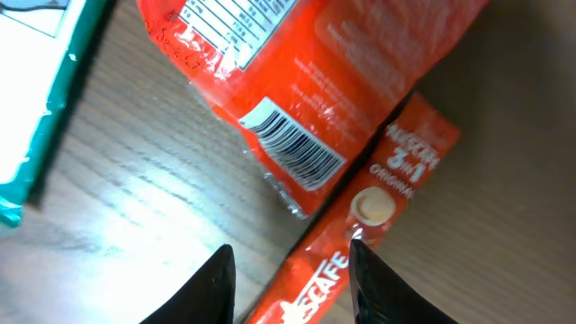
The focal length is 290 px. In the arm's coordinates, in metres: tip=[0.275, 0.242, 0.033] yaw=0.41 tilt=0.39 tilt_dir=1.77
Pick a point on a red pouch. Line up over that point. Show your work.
Red pouch: pixel (418, 138)
Spot straight below the gripper: (277, 229)
Error right in the image ≈ 0.060 m
Error up in the image ≈ 0.044 m
Image right, in the arm's axes = (cos(yaw), sin(yaw)) = (cos(0.41), sin(0.41)) = (0.917, 0.399)
Image up, in the arm's axes = (-sin(yaw), cos(yaw)) = (-0.399, 0.917)
Move = error right × image right + error up × image up = 0.060 × (0.917, 0.399) + 0.044 × (-0.399, 0.917) = (0.037, 0.064) m
Goal = tip + move = (0.275, 0.242) + (0.037, 0.064) = (0.312, 0.306) m
Distance to move = √(0.037² + 0.064²) = 0.074 m
Lined up before the move (within 0.02 m)? 0.074 ≥ 0.02, so no
